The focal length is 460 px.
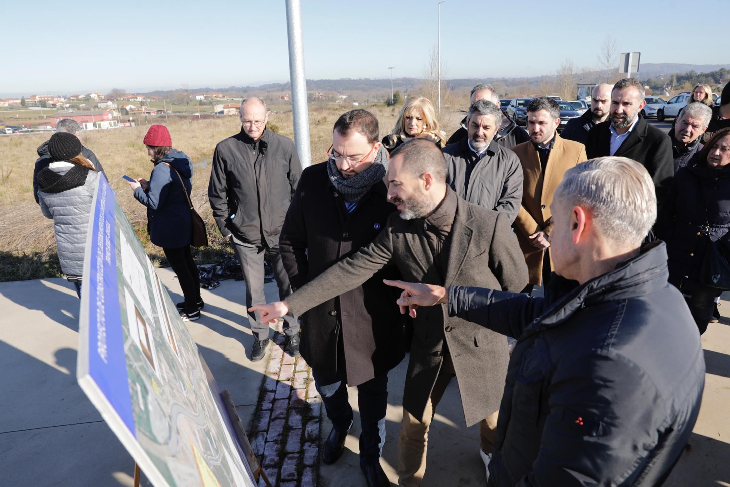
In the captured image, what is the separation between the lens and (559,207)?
136 cm

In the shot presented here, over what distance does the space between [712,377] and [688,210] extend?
4.37 feet

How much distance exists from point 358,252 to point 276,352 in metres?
2.22

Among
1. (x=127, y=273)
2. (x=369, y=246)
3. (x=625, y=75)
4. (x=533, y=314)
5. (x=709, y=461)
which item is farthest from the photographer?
(x=625, y=75)

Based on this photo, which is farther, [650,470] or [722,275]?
[722,275]

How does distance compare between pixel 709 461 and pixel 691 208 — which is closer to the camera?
pixel 709 461

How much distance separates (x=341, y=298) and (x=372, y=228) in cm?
42

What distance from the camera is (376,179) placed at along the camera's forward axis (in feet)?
7.90

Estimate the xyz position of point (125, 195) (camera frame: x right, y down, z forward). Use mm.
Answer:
(-5587, -1113, 10773)

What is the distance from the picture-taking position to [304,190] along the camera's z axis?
8.46 ft

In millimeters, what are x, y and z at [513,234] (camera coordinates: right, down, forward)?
(722, -46, 2252)

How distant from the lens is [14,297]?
5.59 meters

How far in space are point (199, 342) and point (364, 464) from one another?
233cm

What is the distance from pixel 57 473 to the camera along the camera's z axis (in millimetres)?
2945

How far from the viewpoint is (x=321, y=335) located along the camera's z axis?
2.63m

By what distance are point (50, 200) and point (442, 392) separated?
11.7ft

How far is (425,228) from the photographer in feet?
7.12

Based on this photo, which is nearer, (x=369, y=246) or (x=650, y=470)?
(x=650, y=470)

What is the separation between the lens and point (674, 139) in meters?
4.94

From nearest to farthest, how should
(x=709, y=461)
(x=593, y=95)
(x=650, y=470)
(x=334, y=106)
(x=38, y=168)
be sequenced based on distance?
(x=650, y=470), (x=709, y=461), (x=38, y=168), (x=593, y=95), (x=334, y=106)

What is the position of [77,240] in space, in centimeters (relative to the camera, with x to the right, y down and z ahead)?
(-251, -3, 404)

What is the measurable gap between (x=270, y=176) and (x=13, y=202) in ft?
36.9

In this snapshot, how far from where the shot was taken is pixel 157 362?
128 centimetres
